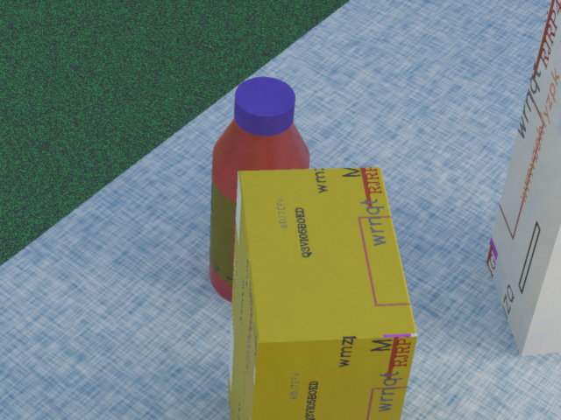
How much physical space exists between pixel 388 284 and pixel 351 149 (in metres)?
0.299

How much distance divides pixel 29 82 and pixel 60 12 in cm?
19.2

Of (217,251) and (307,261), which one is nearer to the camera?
(307,261)

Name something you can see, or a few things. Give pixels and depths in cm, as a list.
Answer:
- box (317, 298): 53.0 cm

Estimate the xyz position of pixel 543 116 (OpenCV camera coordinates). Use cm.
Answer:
(13.0, -4.6, 65.7)

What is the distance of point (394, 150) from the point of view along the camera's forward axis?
830mm

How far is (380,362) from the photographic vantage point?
20.90 inches

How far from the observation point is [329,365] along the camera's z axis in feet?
1.735

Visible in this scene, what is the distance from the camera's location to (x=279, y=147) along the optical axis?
26.10 inches

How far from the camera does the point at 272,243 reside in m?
0.550

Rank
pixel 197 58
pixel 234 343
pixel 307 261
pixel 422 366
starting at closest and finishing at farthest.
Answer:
pixel 307 261 < pixel 234 343 < pixel 422 366 < pixel 197 58

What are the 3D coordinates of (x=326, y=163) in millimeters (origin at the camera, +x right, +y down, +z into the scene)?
(28, -29, 818)

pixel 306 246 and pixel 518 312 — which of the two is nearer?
pixel 306 246

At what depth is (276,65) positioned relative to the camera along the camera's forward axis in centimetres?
88.2

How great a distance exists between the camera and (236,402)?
63.6 cm

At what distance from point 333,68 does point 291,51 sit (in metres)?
0.032

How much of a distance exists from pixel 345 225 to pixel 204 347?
180 millimetres

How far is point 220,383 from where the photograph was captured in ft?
2.285
